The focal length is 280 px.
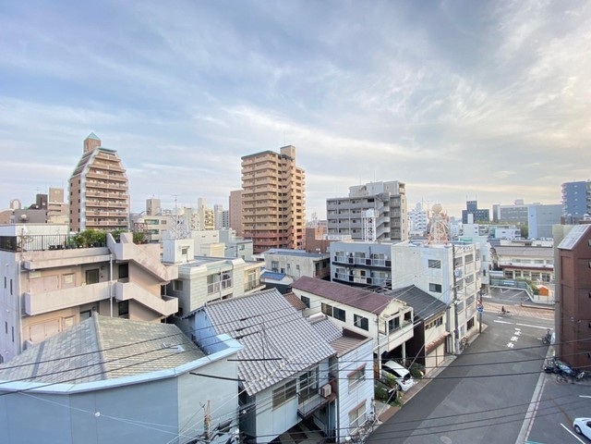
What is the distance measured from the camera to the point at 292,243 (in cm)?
6706

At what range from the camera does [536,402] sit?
17.1 metres

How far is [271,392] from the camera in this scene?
10508 millimetres

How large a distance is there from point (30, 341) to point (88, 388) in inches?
436

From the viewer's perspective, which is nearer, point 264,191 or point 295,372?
point 295,372

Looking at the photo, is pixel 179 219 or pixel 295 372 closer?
pixel 295 372

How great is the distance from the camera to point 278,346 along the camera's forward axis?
11617 millimetres

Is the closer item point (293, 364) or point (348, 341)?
point (293, 364)

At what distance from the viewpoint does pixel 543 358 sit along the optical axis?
22.4 m

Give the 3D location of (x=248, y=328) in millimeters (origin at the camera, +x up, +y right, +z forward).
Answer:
(-4576, -2001, 12109)

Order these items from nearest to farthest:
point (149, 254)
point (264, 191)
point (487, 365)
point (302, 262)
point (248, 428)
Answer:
1. point (248, 428)
2. point (149, 254)
3. point (487, 365)
4. point (302, 262)
5. point (264, 191)

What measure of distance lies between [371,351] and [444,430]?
5.72 metres

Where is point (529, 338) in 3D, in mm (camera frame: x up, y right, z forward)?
(-10754, 21722, 26188)

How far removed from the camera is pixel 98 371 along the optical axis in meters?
7.78

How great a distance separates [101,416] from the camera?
6.64 m

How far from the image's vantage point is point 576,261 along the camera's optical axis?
2027cm

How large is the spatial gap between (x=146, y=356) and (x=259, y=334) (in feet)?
14.1

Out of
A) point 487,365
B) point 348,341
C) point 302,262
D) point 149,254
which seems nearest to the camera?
point 348,341

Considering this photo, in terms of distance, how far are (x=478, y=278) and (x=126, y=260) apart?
31.6m

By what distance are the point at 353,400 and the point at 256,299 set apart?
6717 mm

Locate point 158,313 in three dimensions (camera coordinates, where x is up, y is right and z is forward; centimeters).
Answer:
(-584, -880, 1811)

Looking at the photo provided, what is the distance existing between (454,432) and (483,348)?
12.5m
